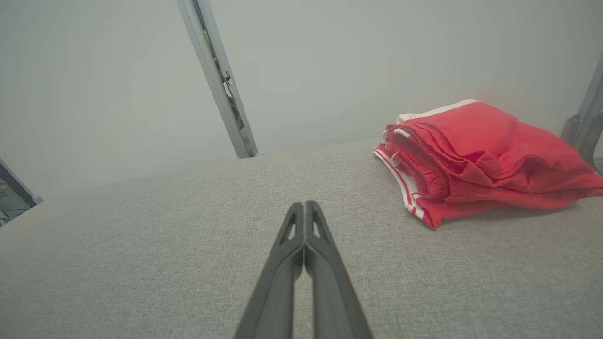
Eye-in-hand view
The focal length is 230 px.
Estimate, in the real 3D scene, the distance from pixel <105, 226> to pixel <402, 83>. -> 0.729 meters
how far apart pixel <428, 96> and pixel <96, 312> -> 0.798 meters
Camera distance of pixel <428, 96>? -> 0.649 meters
